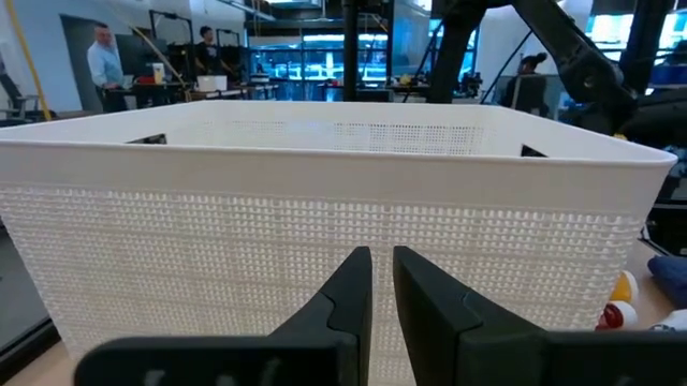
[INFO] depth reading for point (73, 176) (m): 0.165
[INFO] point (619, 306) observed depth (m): 0.362
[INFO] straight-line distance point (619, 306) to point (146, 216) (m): 0.444
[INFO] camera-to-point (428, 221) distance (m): 0.151
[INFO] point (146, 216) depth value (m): 0.167
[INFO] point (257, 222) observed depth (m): 0.159
